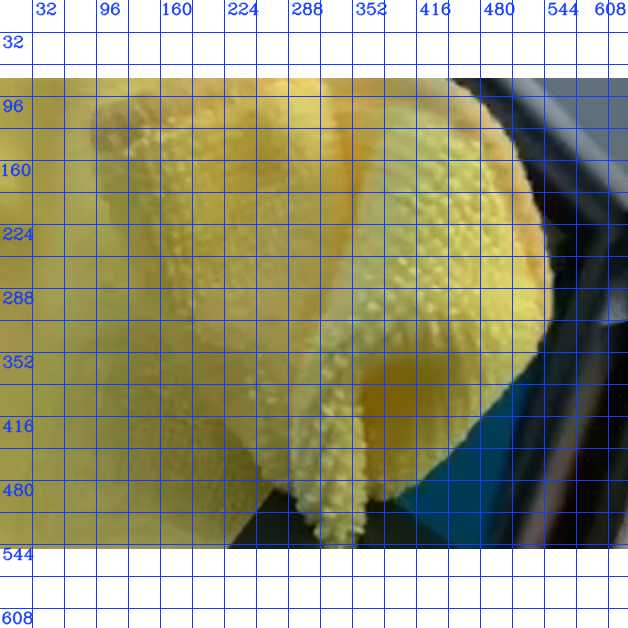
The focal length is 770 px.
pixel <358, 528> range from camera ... 8.7 centimeters
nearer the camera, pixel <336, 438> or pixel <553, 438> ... pixel <336, 438>
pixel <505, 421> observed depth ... 30.6 centimeters
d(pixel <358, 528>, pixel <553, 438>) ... 24.6 centimeters
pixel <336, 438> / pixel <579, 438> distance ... 26.6 centimeters
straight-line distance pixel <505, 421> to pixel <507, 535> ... 4.4 centimeters
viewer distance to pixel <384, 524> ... 8.8 centimeters
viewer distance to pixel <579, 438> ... 33.0 centimeters
